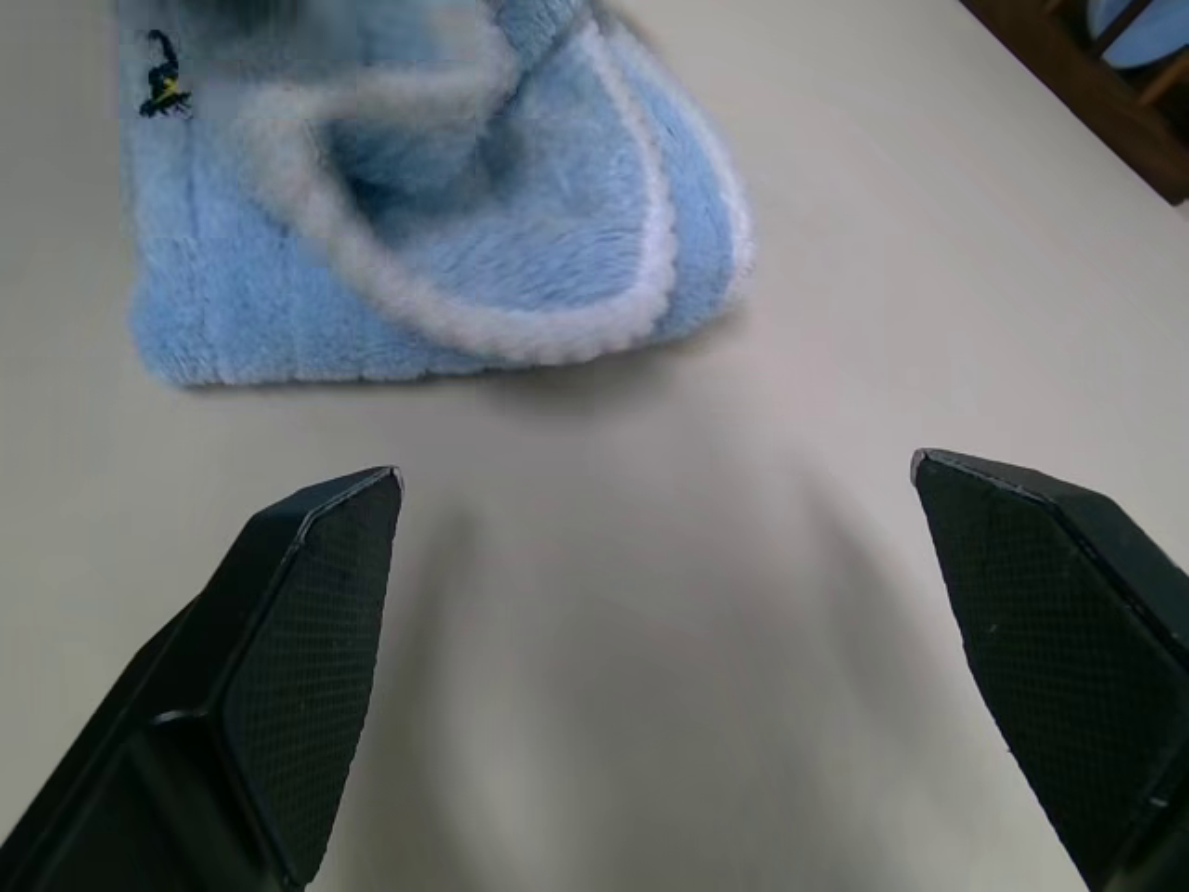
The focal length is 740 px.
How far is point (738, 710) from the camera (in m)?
0.129
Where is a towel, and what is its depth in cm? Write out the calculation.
Location: (506, 190)
Edges: (128, 193), (737, 181)
Span in pixels = sqrt((737 - 128)^2 + (193 - 181)^2) = 609 px
Actual span ≈ 12.5 cm
Distance from the camera = focal length * actual span / span in pixels = 740 * 12.5 / 609 = 15.2 cm
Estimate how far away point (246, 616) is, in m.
0.063
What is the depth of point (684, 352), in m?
0.172
